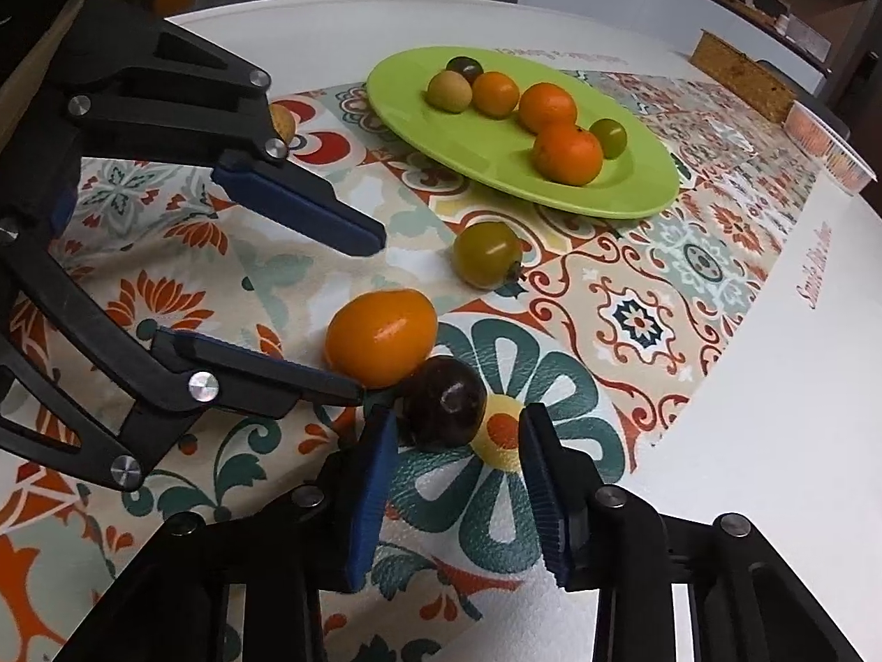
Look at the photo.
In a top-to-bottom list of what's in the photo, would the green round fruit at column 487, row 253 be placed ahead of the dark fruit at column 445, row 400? yes
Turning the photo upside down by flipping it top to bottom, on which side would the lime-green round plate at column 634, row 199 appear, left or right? right
